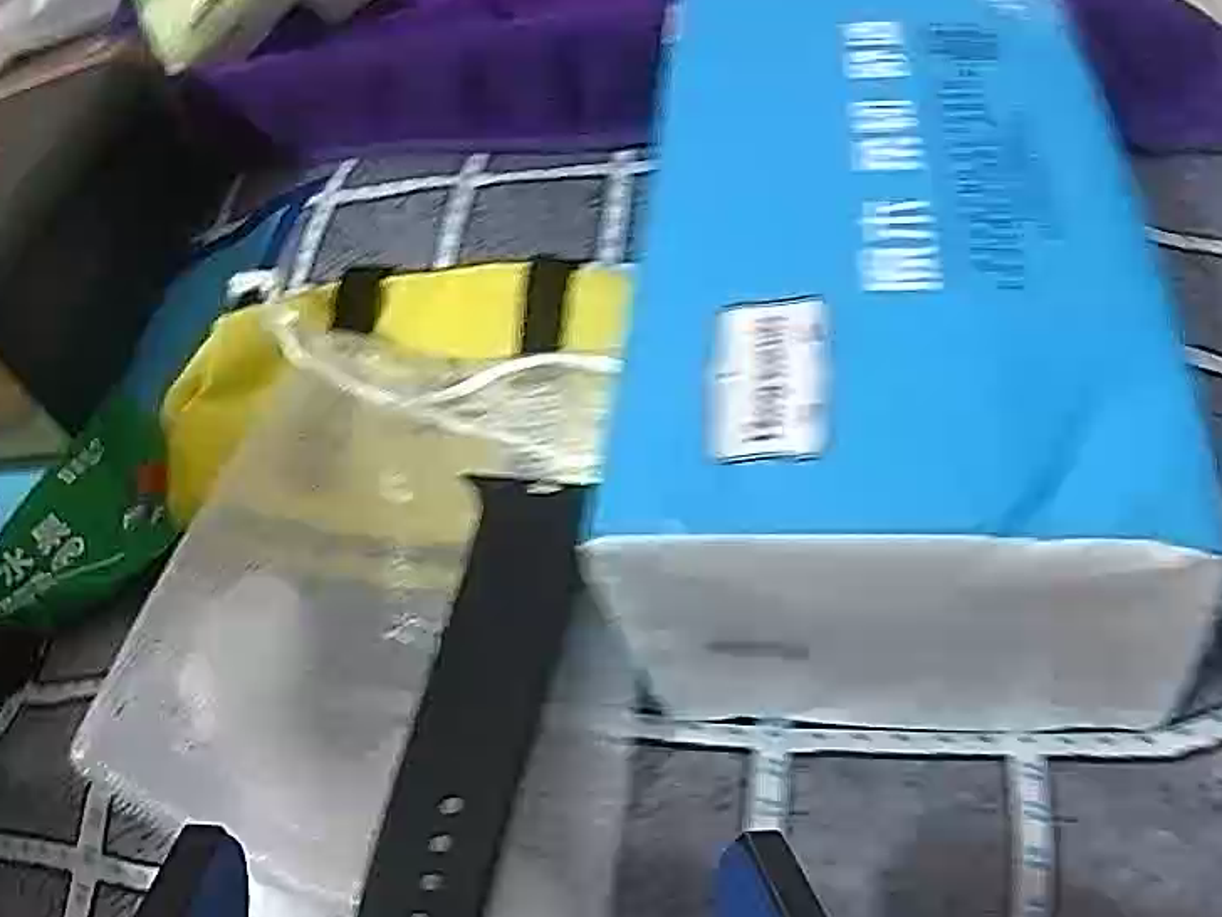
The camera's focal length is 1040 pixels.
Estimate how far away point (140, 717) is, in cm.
15.9
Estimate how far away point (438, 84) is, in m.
0.263
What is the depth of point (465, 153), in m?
0.279
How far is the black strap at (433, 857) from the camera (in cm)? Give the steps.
Physical span ≈ 2.0 cm
Edges: (374, 843), (495, 873)
Apparent span = √((495 - 374)² + (873 - 843)²) = 125 px
Depth = focal length × physical span / apparent span = 1040 × 2.0 / 125 = 16.6 cm
